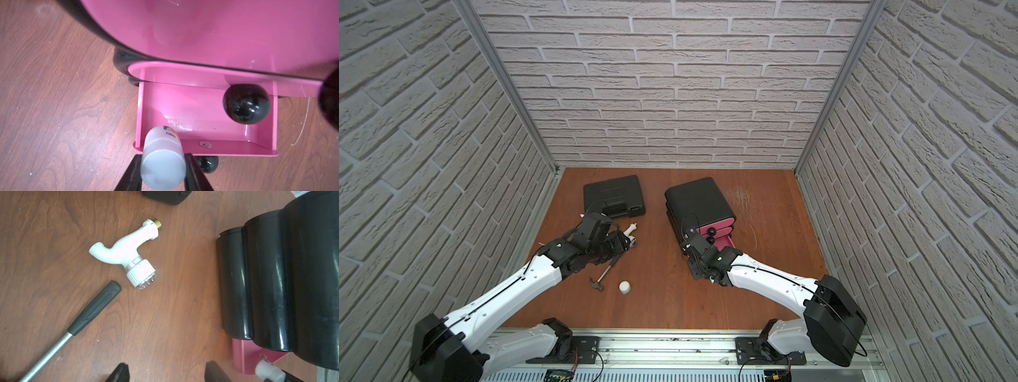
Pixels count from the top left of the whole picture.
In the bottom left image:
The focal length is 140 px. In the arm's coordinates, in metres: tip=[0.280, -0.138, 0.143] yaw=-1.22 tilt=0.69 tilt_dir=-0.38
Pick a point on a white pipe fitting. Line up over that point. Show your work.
White pipe fitting: at (129, 250)
Where the gripper would land: (125, 323)
Offset right in the image ~ 0.000 m
Offset up in the image ~ 0.097 m
Image right, in the arm's axes = (cos(yaw), sin(yaw)) = (cos(-1.22), sin(-1.22)) = (0.344, -0.939)
Image up, in the arm's axes = (-sin(yaw), cos(yaw)) = (0.939, 0.344)
Move = offset right * image right + offset up * image up = 0.000 * (0.344, -0.939) + 0.097 * (0.939, 0.344) = (0.091, 0.033) m
Target = tip + move = (0.280, -0.138) + (0.091, 0.033) = (0.371, -0.105) m
Length of the move = sqrt(0.091**2 + 0.033**2) = 0.097 m
Lined up before the move (within 0.02 m)? 0.097 >= 0.02, so no
